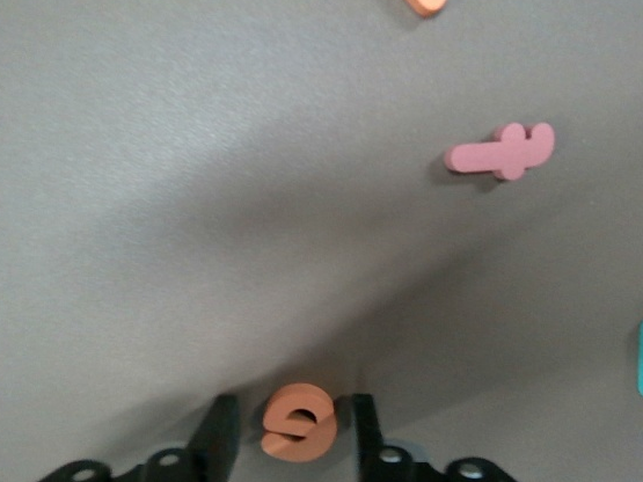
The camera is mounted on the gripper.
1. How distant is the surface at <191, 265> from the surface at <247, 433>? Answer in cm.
About 6.2 cm.
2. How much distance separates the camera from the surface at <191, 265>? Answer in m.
About 0.143 m.
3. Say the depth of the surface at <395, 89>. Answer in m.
About 0.141 m.
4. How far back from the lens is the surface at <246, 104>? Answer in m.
About 0.138 m.
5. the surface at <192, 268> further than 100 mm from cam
Yes.
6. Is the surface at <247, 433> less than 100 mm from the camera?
No.
